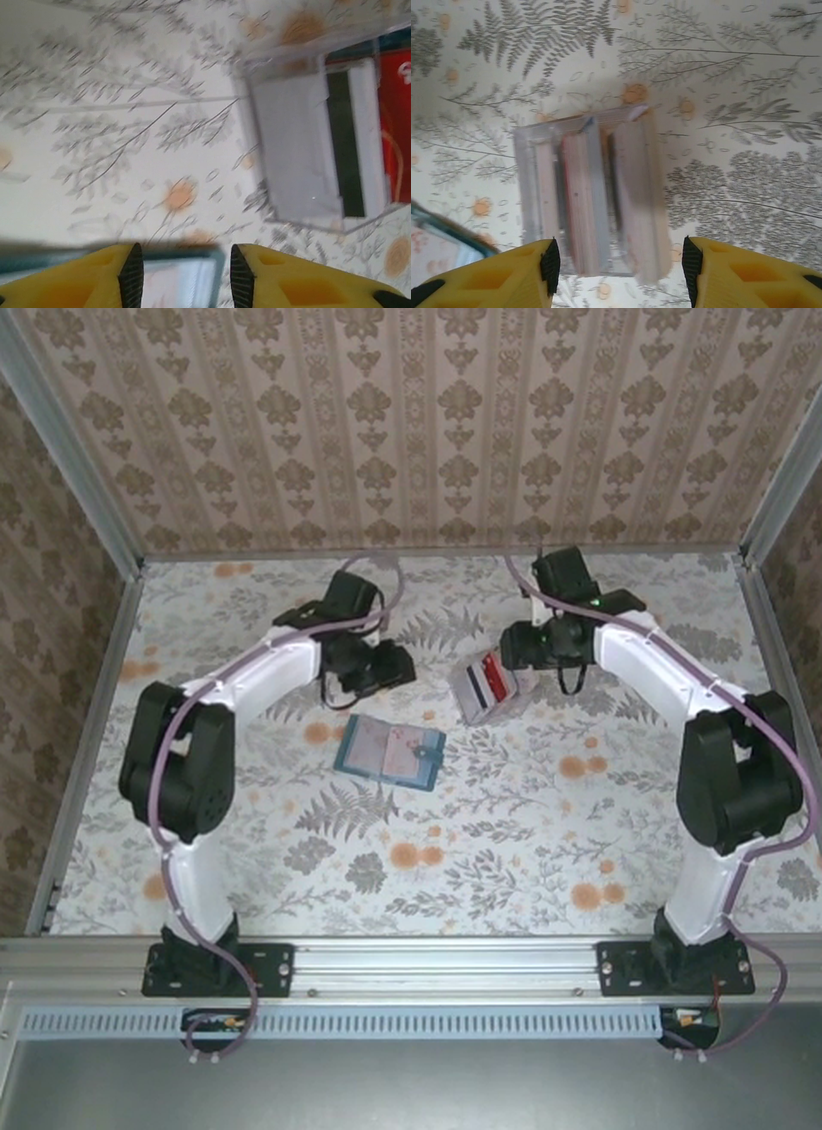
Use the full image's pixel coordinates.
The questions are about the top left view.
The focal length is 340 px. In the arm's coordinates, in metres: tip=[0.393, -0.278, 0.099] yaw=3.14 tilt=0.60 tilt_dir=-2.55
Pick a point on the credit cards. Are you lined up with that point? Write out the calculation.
Credit cards: at (410, 121)
Spot straight below the gripper: (106, 188)
Gap right in the image ≈ 0.141 m
Gap up in the image ≈ 0.029 m
Image right, in the arm's axes = (cos(yaw), sin(yaw)) = (cos(3.14), sin(3.14)) = (-1.000, 0.002)
Image up, in the arm's axes = (-sin(yaw), cos(yaw)) = (-0.002, -1.000)
Move = gap right × image right + gap up × image up = 0.141 × (-1.000, 0.002) + 0.029 × (-0.002, -1.000) = (-0.141, -0.029) m
Target = tip + move = (0.393, -0.278) + (-0.141, -0.029) = (0.252, -0.307) m
Distance to move = √((-0.141)² + (-0.029)²) = 0.144 m
Lined up (within 0.02 m)? 0.144 ≥ 0.02, so no
